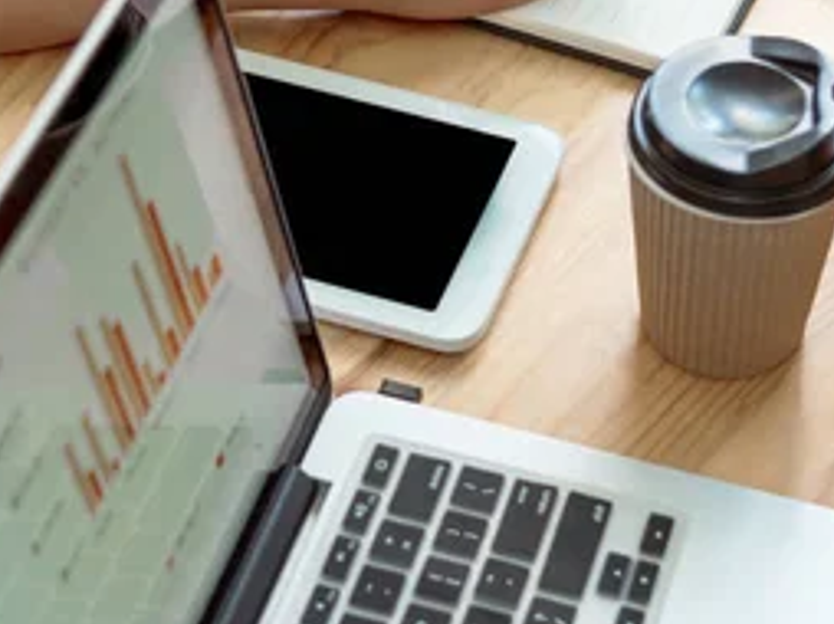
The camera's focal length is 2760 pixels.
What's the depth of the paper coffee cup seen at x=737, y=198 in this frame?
roughly 89.5 cm
